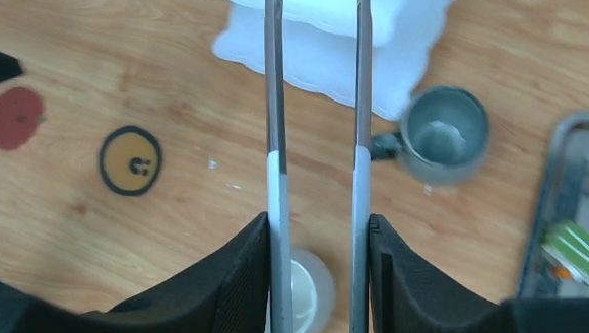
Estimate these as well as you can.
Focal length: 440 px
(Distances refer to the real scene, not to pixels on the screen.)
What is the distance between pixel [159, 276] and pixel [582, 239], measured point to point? 17.9 inches
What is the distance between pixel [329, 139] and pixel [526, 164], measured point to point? 8.7 inches
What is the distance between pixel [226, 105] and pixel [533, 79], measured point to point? 14.2 inches
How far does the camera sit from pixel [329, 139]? 20.0 inches
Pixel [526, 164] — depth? 17.7 inches
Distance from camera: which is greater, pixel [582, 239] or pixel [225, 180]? pixel [225, 180]
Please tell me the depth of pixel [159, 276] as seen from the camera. 20.5 inches
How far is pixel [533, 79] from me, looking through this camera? 18.4 inches
